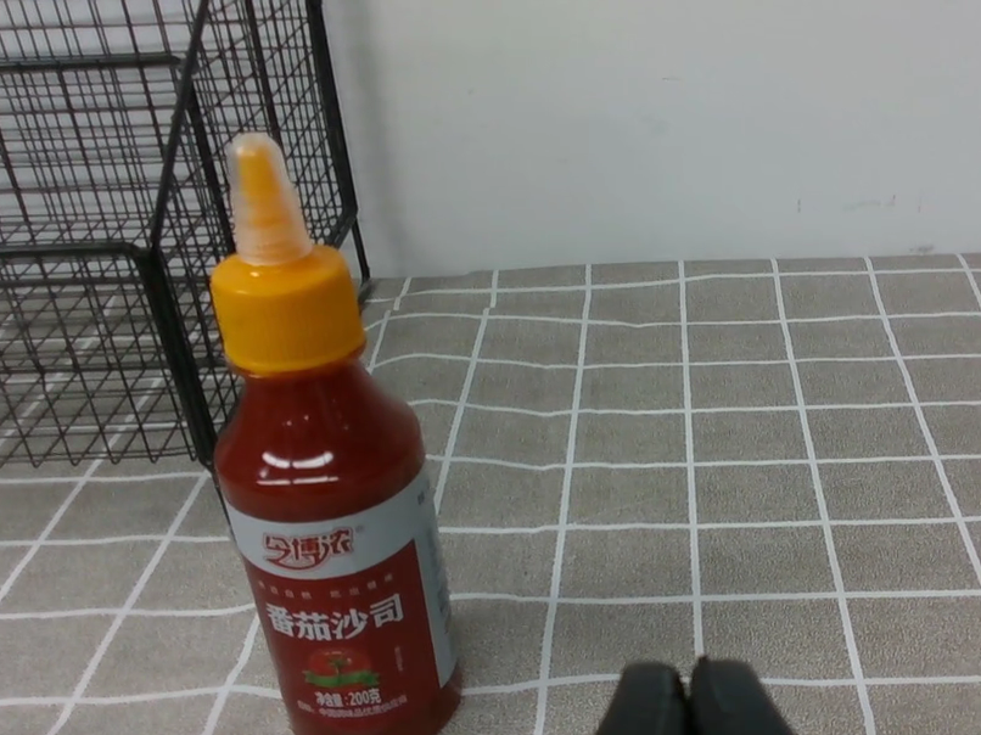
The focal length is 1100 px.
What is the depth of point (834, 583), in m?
0.387
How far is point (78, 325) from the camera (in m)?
0.548
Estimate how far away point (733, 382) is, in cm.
49.7
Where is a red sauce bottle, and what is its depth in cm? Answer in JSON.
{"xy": [321, 460], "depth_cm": 27.3}
